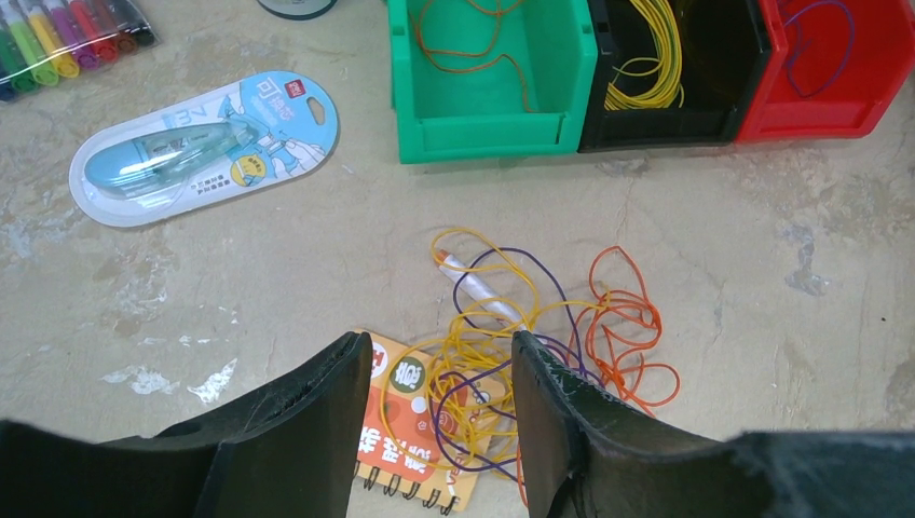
depth from camera for the small orange notebook
In centimetres, please. Round it. Spell it out.
Answer: twenty-seven centimetres
Give me a length estimate for the correction tape pack located at (243, 137). In centimetres, please. Round it. Spell it out.
Answer: seventeen centimetres
Estimate the distance from the camera to the correction tape pack located at (243, 137). In centimetres, please. Round it. Spell it out.
Answer: thirty centimetres
